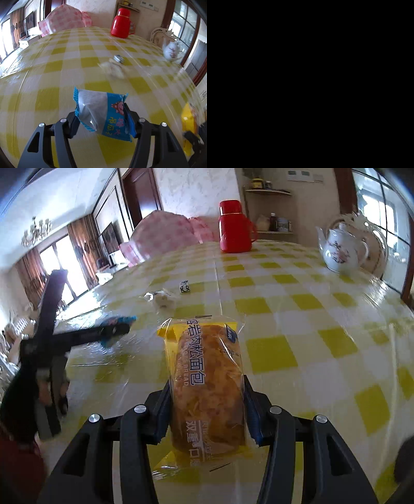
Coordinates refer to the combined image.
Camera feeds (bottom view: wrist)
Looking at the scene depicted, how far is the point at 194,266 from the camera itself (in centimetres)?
49.1

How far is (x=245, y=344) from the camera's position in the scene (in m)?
0.201

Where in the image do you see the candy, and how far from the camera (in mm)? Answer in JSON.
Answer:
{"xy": [184, 287], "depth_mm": 342}

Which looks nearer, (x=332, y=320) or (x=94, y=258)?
(x=332, y=320)

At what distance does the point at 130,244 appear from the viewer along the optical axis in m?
0.984

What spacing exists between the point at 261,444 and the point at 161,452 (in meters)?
0.102

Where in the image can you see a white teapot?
(341,248)

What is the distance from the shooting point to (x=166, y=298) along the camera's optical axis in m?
0.299

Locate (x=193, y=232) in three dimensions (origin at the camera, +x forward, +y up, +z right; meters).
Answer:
(1.137, 0.916, -0.117)

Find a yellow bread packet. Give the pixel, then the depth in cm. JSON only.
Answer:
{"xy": [207, 382], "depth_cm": 9.6}

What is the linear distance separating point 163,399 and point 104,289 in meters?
0.667

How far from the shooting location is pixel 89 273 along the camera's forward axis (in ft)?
12.274

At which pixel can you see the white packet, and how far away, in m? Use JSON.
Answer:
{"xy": [163, 300], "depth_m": 0.289}

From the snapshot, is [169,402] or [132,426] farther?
[169,402]

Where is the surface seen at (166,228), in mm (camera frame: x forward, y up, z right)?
(1028, 897, -322)

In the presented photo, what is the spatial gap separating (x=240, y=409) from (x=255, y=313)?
187 millimetres

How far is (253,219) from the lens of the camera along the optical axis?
0.941m

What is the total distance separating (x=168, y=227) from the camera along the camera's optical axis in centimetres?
102.7

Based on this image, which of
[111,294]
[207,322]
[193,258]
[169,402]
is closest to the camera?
[169,402]

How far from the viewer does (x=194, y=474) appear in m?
0.099

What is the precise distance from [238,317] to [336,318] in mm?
178
